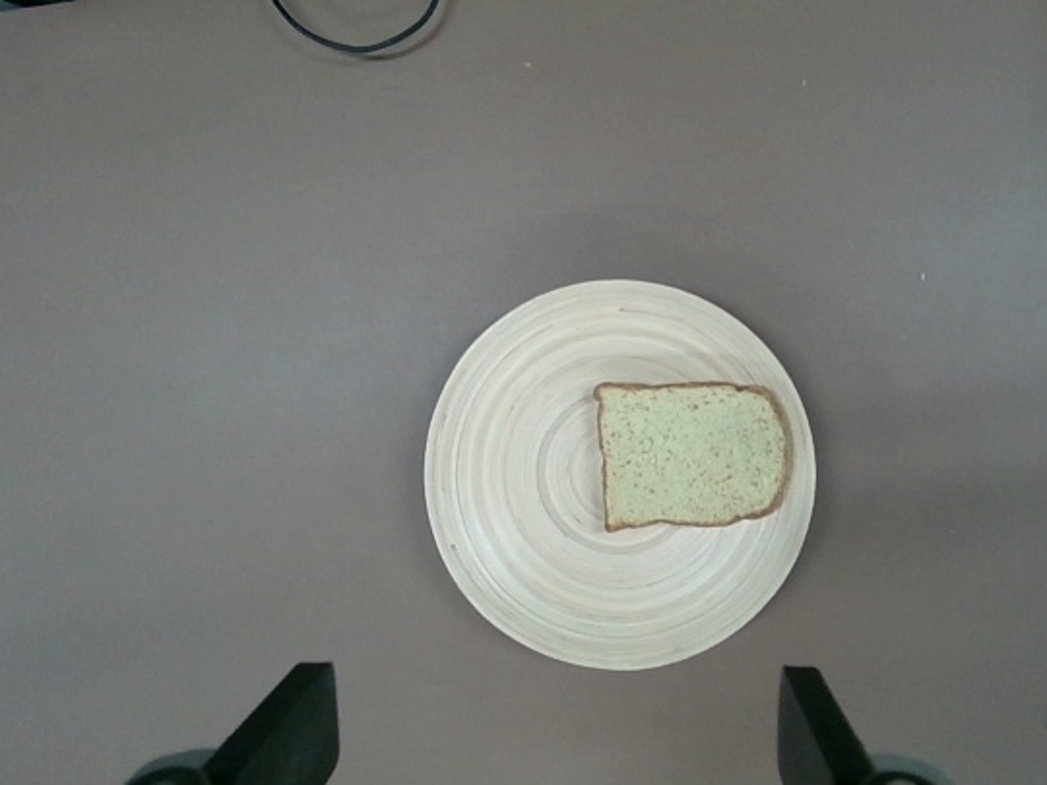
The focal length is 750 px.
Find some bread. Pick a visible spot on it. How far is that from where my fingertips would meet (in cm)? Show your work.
Where the fingertips would meet: at (558, 711), depth ≈ 16.4 cm
Bread: at (691, 454), depth ≈ 58.0 cm
Ahead = object depth − fingertip depth = 58.0 − 16.4 = 41.6 cm
Right of the fingertips ≈ 7.6 cm
Down from the fingertips ≈ -4.1 cm
Distance = √(ahead² + right² + down²) = √(41.6² + 7.6² + (-4.1)²) = 42.5 cm
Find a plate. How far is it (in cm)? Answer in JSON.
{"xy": [543, 557], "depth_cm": 61.5}
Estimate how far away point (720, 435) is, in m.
0.574
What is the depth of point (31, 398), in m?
0.630
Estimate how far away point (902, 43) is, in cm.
58.5
